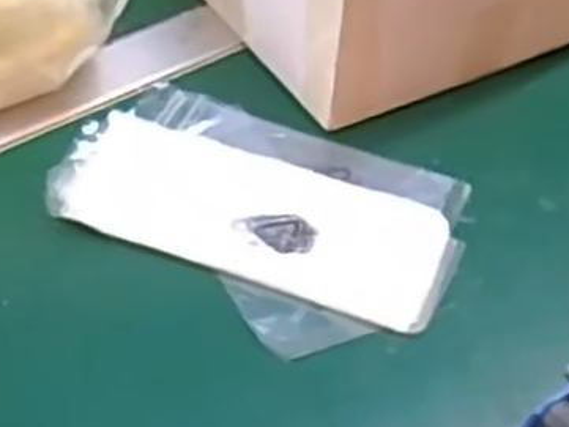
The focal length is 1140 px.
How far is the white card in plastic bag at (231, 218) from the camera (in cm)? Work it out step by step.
Edge pixels: (53, 170), (443, 298)
Physical size ≈ 19.3 cm
Size in pixels = √((443 − 53)² + (298 − 170)²) = 410 px
Depth = focal length × physical size ÷ size in pixels = 1140 × 19.3 ÷ 410 = 53.7 cm
